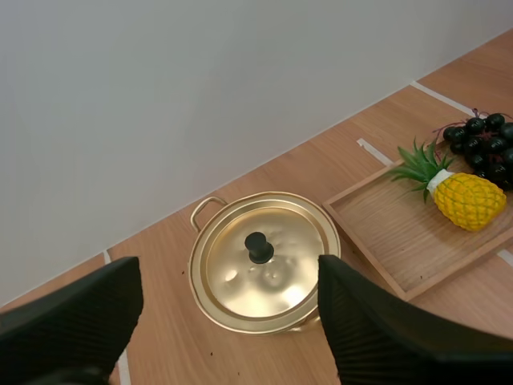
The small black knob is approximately 2 cm in width.
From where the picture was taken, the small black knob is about 32 cm away.
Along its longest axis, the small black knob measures 3 cm.
